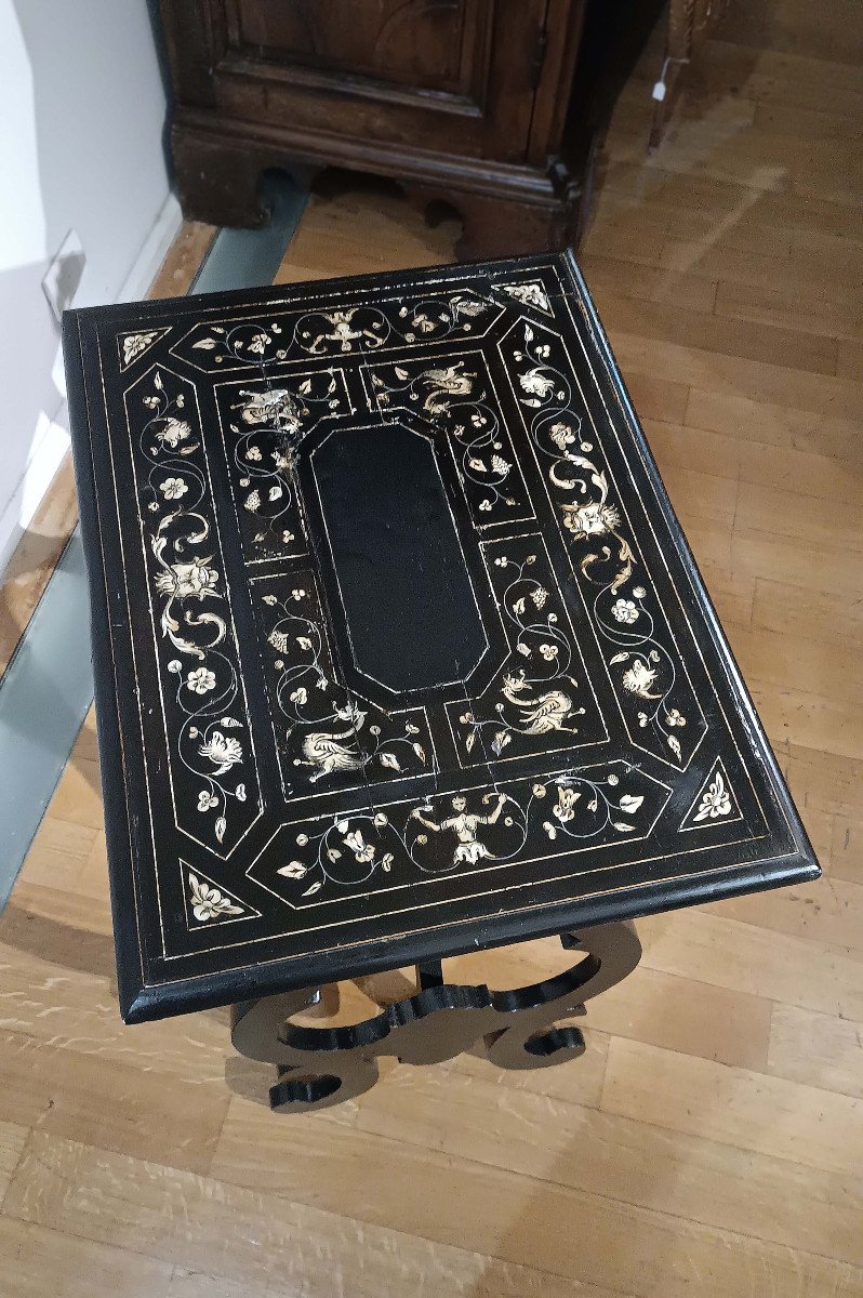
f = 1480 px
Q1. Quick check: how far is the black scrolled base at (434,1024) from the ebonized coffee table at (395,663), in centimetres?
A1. 33 centimeters

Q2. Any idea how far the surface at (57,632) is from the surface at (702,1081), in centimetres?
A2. 88 centimeters

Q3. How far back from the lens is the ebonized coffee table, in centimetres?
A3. 127 centimeters

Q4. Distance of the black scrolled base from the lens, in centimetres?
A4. 133 centimeters

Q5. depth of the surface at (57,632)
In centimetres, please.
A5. 174 centimeters

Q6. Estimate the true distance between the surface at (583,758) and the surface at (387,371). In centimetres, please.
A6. 45 centimeters

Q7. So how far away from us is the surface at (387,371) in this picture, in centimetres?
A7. 144 centimeters

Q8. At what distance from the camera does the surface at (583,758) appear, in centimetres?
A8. 123 centimeters

